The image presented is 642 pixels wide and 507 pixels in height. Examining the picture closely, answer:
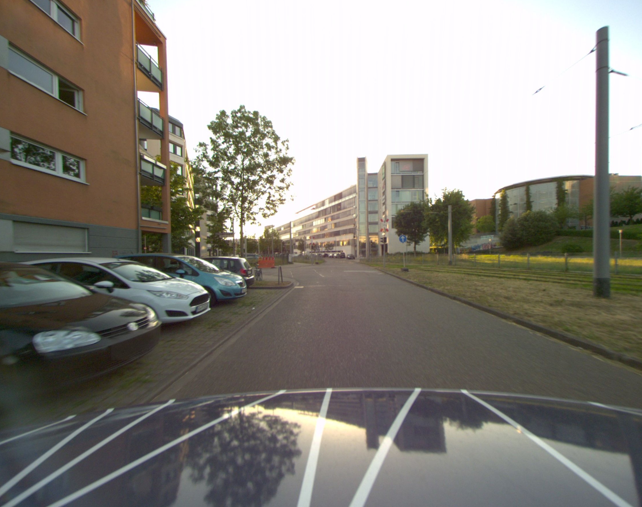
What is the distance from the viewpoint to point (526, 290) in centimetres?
933

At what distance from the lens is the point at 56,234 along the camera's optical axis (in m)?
10.0

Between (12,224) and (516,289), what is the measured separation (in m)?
17.4

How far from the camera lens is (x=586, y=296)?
8037 mm

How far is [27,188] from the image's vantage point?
902 centimetres

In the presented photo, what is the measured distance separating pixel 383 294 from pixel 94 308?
28.9ft

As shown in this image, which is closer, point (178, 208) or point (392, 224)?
point (178, 208)

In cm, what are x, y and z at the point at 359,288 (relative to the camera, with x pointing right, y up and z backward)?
(187, -165, -1215)

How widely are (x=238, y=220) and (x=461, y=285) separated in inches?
439

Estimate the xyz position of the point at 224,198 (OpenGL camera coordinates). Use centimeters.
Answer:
(-496, 284, -1383)

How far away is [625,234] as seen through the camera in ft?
150

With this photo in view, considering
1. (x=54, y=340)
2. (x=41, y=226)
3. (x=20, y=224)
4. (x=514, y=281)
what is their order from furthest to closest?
(x=514, y=281) > (x=41, y=226) > (x=20, y=224) > (x=54, y=340)

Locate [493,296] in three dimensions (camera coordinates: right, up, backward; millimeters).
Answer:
(5979, -1477, -8806)

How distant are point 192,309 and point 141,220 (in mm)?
11068

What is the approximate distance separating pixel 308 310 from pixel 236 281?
248 centimetres

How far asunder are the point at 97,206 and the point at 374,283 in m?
13.1

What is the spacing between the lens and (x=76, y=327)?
3.10 meters

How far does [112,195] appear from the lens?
12.3 meters

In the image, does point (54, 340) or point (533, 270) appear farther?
point (533, 270)

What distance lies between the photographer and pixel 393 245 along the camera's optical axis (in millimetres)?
61360

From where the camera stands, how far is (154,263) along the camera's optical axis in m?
7.85

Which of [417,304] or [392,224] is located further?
[392,224]

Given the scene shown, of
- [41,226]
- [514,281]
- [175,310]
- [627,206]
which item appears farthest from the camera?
[627,206]
